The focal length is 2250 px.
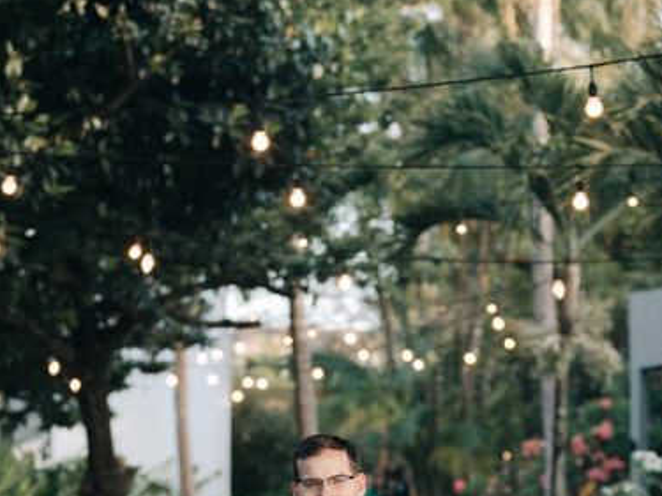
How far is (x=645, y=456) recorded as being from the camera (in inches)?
1023

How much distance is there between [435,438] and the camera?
4200 cm

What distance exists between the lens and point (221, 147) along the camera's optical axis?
23.0 m

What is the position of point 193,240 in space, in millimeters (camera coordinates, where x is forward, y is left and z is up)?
(24041, 1476, 76)

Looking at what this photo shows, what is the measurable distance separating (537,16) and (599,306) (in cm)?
906

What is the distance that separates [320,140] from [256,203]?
990 mm

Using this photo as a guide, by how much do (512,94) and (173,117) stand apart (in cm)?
1984

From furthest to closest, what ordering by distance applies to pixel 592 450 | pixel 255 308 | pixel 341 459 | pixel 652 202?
pixel 255 308 → pixel 592 450 → pixel 652 202 → pixel 341 459

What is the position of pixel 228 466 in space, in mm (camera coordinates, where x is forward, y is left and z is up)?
(43049, 1964, -4202)

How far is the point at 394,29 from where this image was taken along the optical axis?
35184 mm

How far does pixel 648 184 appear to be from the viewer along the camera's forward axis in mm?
24609

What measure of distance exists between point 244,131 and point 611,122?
3725 millimetres

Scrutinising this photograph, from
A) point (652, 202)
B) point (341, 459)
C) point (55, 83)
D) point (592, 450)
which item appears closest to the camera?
point (341, 459)

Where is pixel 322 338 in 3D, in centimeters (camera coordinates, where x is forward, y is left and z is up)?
(5559, 22, -223)

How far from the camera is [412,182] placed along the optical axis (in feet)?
135

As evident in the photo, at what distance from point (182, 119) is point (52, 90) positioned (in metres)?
1.33

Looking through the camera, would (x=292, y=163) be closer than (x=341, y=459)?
No

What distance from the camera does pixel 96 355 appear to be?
27.4m

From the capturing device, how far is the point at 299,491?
6.47 m

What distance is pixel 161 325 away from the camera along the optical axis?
26507 millimetres

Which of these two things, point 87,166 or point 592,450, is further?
point 592,450

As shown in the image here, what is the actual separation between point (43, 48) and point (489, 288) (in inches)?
981
